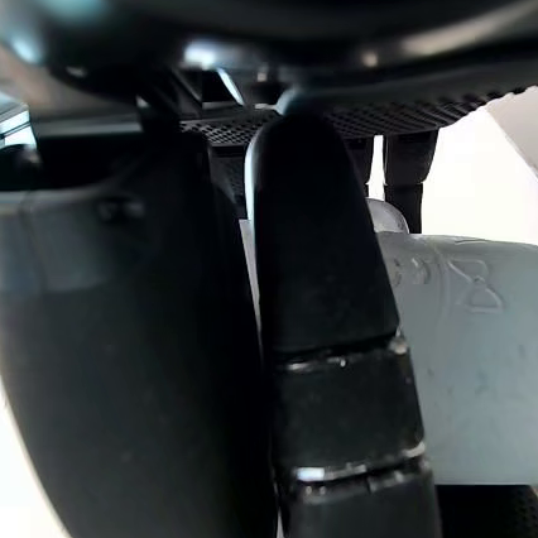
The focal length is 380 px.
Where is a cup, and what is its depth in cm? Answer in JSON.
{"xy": [496, 364], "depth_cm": 7.3}
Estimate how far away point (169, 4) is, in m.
0.04
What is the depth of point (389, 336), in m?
0.05
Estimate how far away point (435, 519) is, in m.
0.05
